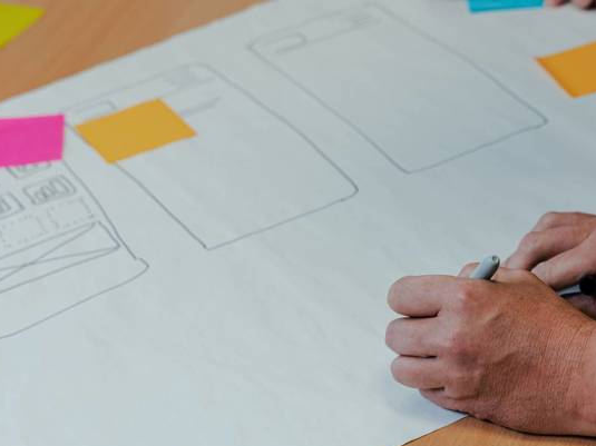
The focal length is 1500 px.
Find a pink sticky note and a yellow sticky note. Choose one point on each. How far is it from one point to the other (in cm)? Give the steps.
Pink sticky note: pixel (15, 141), depth ≈ 109.3 cm
Yellow sticky note: pixel (135, 130), depth ≈ 110.9 cm
Gap in the image plane ≈ 8.5 cm
Depth gap = 110.9 - 109.3 = 1.6 cm
Distance = √(gap in the image plane² + depth gap²) = √(8.5² + 1.6²) = 8.6 cm
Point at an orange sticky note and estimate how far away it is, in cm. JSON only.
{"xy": [594, 67], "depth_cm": 118.5}
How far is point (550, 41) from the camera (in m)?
1.223
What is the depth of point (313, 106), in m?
1.137
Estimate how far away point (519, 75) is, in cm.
117.8
